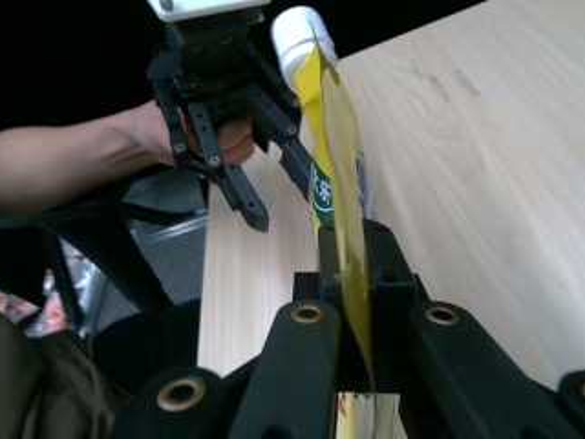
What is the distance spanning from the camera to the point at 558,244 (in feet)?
0.828

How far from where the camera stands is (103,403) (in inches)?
14.92

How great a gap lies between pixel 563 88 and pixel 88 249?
0.577 m

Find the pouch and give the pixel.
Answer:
(337,165)

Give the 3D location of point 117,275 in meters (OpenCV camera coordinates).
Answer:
(-0.254, 0.082, 0.593)

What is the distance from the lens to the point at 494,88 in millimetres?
368

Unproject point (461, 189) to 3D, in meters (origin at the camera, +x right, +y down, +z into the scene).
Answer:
(0.135, -0.024, 0.311)

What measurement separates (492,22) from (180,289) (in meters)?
1.131

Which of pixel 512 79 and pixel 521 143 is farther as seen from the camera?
pixel 512 79

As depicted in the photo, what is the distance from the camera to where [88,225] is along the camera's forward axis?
51.5 centimetres

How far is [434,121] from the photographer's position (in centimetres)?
37.2

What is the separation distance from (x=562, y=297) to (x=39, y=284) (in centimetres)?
146.3

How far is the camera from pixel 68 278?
1329 millimetres

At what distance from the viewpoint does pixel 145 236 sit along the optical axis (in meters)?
1.524

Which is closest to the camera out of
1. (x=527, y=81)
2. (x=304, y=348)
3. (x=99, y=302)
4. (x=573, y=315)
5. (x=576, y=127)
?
(x=304, y=348)

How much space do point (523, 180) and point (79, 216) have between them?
0.441 metres

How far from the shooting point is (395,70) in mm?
449

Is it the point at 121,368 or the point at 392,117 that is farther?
the point at 121,368
